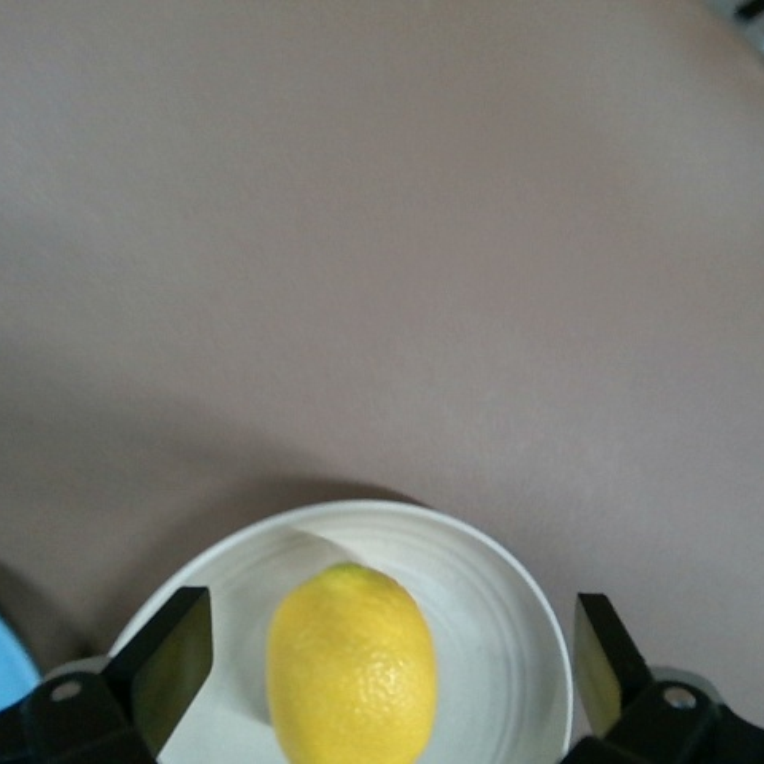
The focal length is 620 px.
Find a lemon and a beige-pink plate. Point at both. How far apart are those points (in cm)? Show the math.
Lemon: at (354, 662), depth ≈ 19.2 cm
Beige-pink plate: at (508, 623), depth ≈ 26.5 cm
Offset in the image plane ≈ 5.9 cm
Depth offset = 26.5 - 19.2 = 7.3 cm
Distance = √(offset in the image plane² + depth offset²) = √(5.9² + 7.3²) = 9.4 cm
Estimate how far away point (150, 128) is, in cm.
23.3
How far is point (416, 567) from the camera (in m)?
0.258
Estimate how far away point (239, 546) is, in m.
0.227
